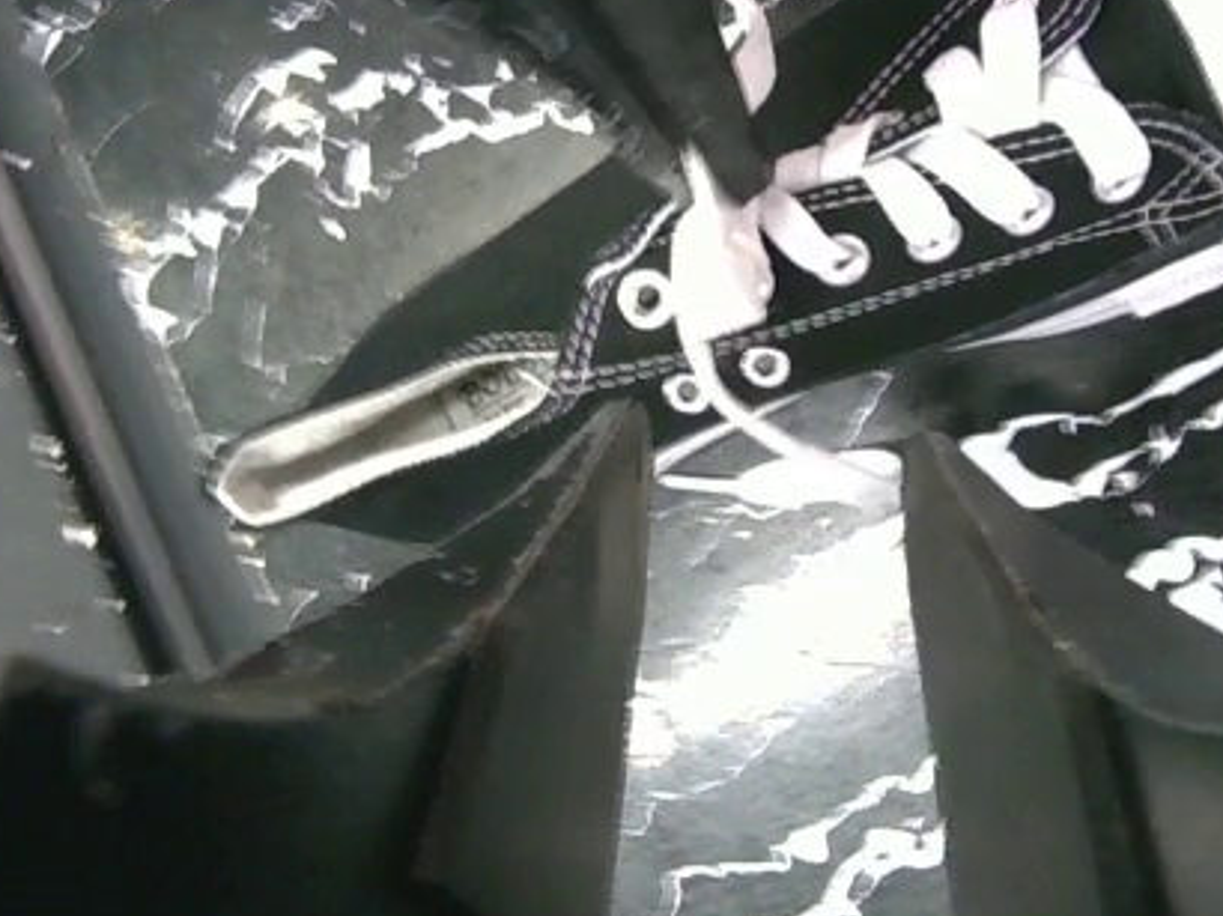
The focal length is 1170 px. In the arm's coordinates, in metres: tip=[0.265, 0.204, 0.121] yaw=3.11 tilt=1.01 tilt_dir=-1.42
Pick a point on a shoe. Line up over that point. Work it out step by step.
Shoe: at (1140, 61)
Spot straight below the gripper: (918, 446)
Error right in the image: about 0.049 m
Error up in the image: about 0.066 m
Image right, in the arm's axes = (cos(yaw), sin(yaw)) = (cos(3.11), sin(3.11)) = (-1.000, 0.032)
Image up, in the arm's axes = (-sin(yaw), cos(yaw)) = (-0.032, -1.000)
Move = error right * image right + error up * image up = 0.049 * (-1.000, 0.032) + 0.066 * (-0.032, -1.000) = (-0.051, -0.064) m
New position = tip + move = (0.265, 0.204) + (-0.051, -0.064) = (0.214, 0.140) m
Distance to move = sqrt((-0.051)^2 + (-0.064)^2) = 0.082 m
Lined up already (within 0.02 m)? 0.082 >= 0.02, so no
